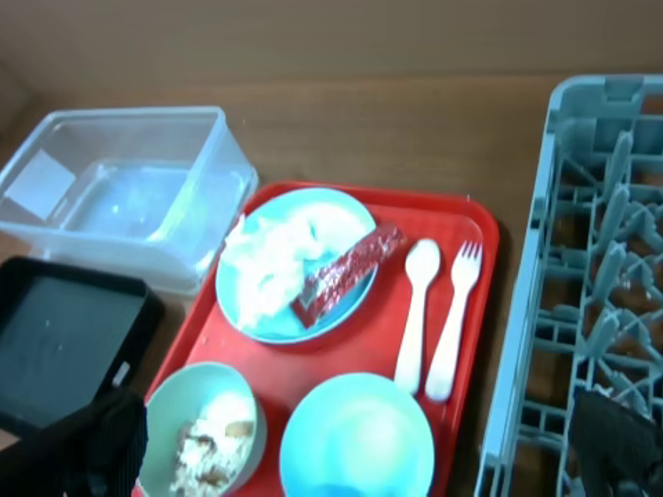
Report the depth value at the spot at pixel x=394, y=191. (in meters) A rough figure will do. Approximately 0.49 meters.
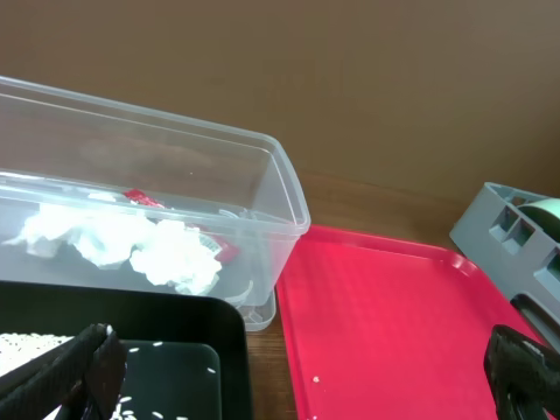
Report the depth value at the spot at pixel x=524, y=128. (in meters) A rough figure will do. Approximately 0.69 meters.
